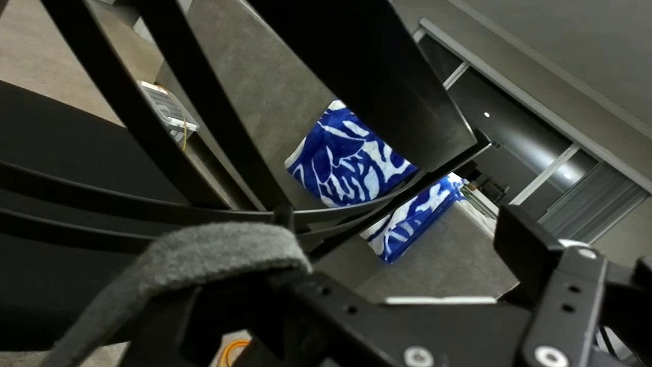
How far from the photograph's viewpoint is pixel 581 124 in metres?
3.933

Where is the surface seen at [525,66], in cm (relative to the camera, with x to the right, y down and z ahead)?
(221.0, -132.1, 419.7)

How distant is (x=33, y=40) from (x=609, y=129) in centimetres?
476.3

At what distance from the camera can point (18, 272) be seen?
42.3cm

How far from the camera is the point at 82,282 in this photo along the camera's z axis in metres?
0.474

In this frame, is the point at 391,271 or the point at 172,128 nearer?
the point at 391,271

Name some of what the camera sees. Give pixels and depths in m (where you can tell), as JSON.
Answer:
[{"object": "fuzzy gray strap", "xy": [218, 249]}, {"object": "blue-and-white blanket", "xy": [352, 158], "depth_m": 1.432}]

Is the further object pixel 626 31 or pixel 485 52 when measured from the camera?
pixel 485 52

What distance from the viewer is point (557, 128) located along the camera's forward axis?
4.057 meters

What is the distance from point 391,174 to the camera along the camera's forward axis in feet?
4.478

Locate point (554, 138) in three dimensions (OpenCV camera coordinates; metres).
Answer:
(2.487, -0.503, 4.108)

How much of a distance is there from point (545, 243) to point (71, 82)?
2.130m

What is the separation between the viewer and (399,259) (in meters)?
1.430

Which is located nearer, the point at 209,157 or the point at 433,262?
the point at 433,262

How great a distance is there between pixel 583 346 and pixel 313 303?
55 mm

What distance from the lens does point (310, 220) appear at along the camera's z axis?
1.049 ft

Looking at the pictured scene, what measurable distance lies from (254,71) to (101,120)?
1.116 metres

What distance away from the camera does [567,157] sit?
13.196 ft
